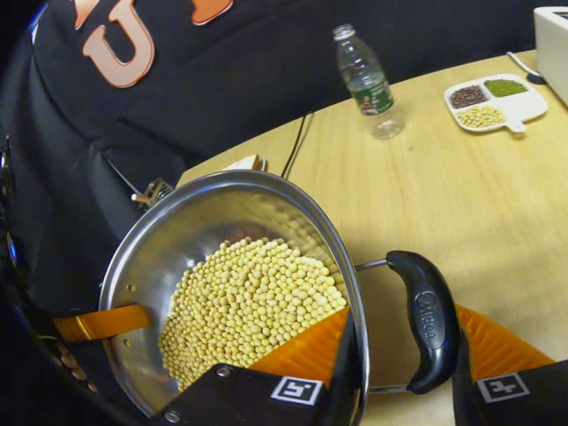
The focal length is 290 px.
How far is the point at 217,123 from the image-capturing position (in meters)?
0.79

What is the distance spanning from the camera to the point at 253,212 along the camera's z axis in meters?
0.26

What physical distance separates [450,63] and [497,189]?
484mm

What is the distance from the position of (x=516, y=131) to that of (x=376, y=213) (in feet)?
0.81

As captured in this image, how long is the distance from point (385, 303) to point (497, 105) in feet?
1.27

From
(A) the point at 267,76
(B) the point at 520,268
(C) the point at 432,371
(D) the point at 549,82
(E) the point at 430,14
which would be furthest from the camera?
(A) the point at 267,76

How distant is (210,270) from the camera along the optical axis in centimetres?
28.3

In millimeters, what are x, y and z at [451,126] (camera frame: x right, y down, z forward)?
(264, -161, 378)

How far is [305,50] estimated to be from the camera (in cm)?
56.9

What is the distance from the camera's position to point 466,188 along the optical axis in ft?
0.99

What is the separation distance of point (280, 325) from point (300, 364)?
0.383 feet

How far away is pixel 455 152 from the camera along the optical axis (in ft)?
1.13

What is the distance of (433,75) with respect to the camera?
1.633 feet

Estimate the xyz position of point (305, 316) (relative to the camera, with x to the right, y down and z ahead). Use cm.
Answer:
(1.0, 8.6, 19.8)

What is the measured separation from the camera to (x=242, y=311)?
232 millimetres

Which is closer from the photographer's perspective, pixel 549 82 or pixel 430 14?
pixel 549 82

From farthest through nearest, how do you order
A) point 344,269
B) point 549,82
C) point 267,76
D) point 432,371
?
1. point 267,76
2. point 549,82
3. point 344,269
4. point 432,371

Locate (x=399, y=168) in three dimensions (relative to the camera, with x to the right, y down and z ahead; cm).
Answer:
(17.2, -7.5, 39.1)

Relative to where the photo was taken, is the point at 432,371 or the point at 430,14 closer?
the point at 432,371

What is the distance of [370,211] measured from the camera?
37.8 cm

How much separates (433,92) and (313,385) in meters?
0.59

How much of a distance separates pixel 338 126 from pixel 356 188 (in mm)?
216

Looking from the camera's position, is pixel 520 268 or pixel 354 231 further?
pixel 354 231
